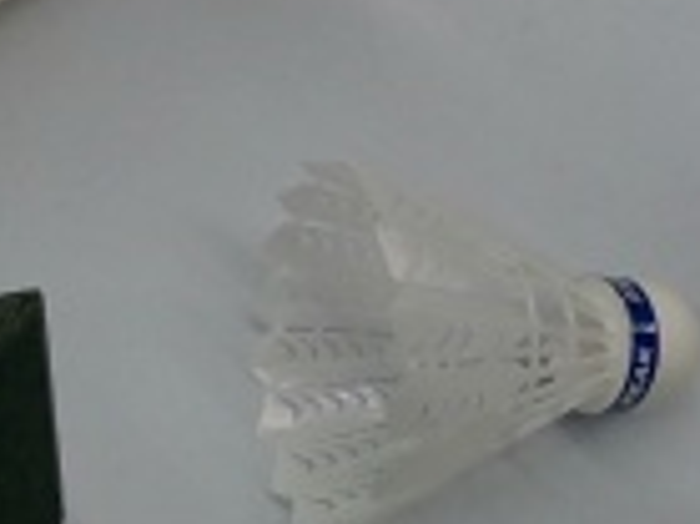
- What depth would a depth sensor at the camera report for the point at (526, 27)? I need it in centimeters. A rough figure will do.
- Approx. 26 cm.
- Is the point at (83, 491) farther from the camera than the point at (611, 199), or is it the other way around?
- The point at (611, 199).
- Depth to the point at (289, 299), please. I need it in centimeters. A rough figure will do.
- Approx. 22 cm.
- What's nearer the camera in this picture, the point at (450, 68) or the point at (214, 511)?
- The point at (214, 511).
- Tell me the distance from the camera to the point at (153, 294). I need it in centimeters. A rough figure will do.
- Approx. 22 cm.
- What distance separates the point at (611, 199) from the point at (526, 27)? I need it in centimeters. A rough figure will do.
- Approx. 5 cm.
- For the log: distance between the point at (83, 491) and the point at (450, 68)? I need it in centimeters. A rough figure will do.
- Approx. 13 cm.
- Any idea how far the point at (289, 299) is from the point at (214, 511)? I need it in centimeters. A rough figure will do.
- Approx. 4 cm.
